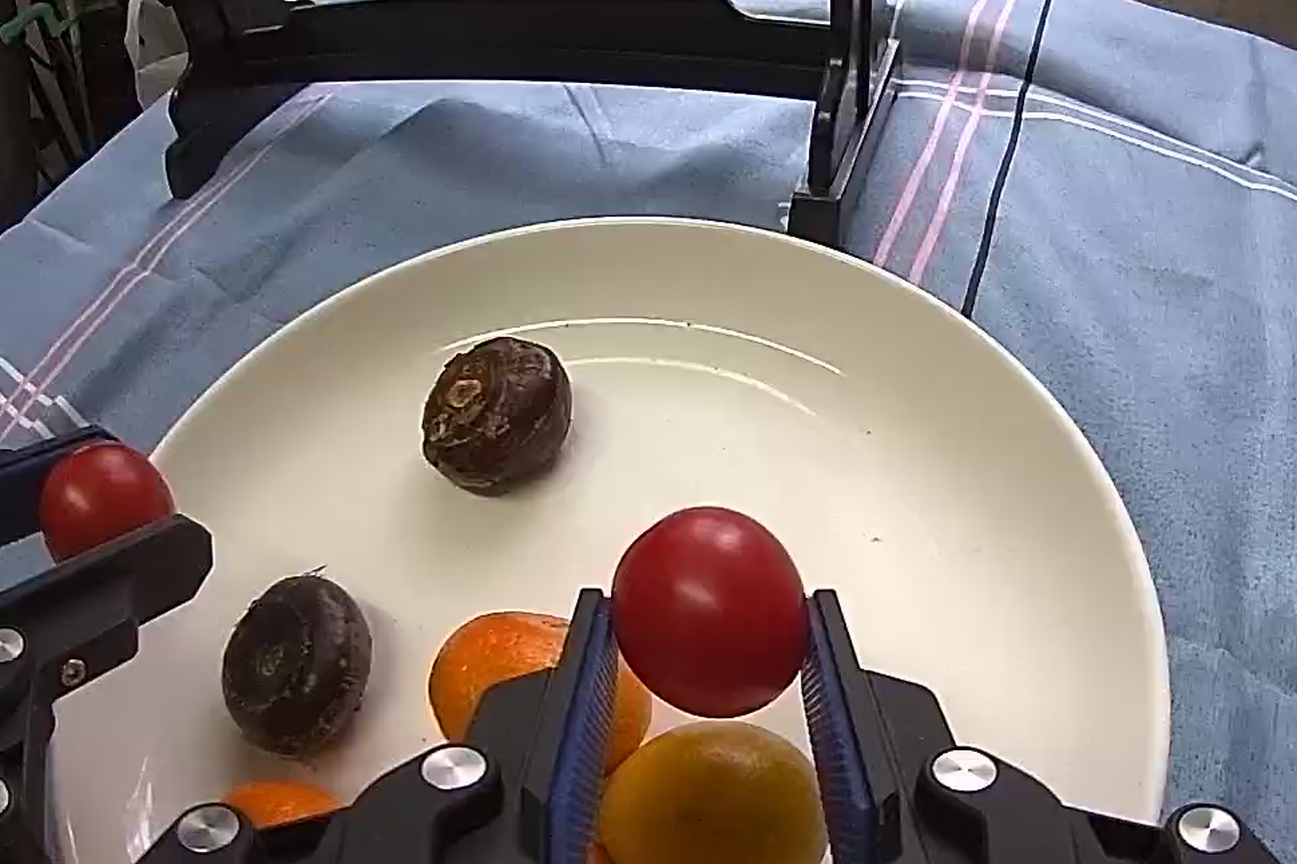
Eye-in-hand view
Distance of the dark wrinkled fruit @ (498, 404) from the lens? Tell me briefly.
Looks like 204 millimeters.
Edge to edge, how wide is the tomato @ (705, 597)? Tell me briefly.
27 millimeters or so.
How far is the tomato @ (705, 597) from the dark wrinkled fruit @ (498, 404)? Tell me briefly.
About 114 millimeters, straight-line.
